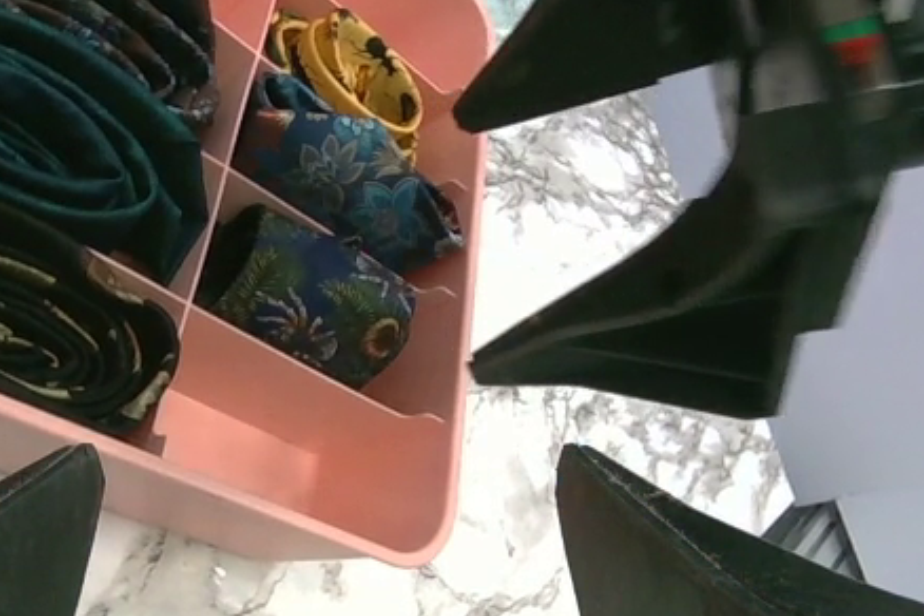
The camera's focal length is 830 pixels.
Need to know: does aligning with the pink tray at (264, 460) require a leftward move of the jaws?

Yes.

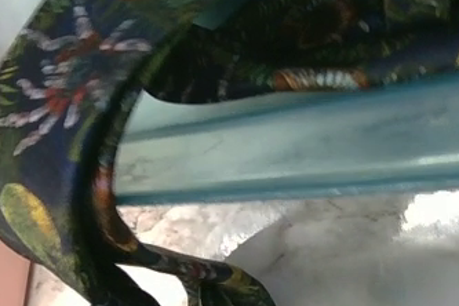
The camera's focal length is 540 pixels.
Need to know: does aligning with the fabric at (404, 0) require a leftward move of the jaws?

No.

